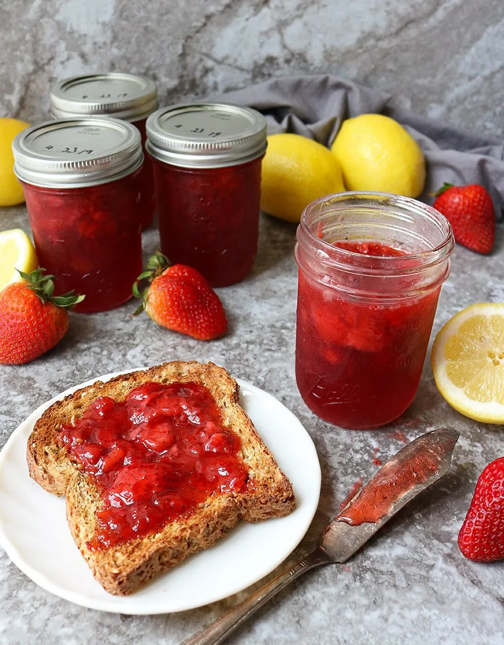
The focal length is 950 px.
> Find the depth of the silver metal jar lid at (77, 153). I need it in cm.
50.5
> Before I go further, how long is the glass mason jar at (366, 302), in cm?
11.1
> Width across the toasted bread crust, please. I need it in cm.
10.8
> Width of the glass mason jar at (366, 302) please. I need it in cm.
6.4
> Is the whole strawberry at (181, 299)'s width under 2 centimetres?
no
